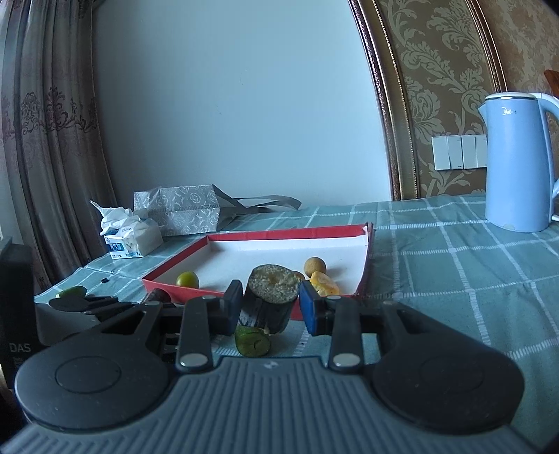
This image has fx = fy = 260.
Do you think the tray at (346, 265) or the point at (95, 61) is closer to the camera?
Pretty sure it's the tray at (346, 265).
Is the point at (120, 102) or the point at (150, 425) the nearer one?
It looks like the point at (150, 425) is nearer.
Could you estimate how far the point at (92, 320) is from the camera? A rough figure will do.
The point at (92, 320) sits about 7 inches away.
distance camera the point at (324, 149)
A rough figure will do.
30 inches from the camera.
Determine whether the point at (281, 370) is positioned at a distance of less than 3 inches from the camera.
Yes
Say whether the point at (375, 409) is located less than 0.8 inches from the camera that shot this.
No
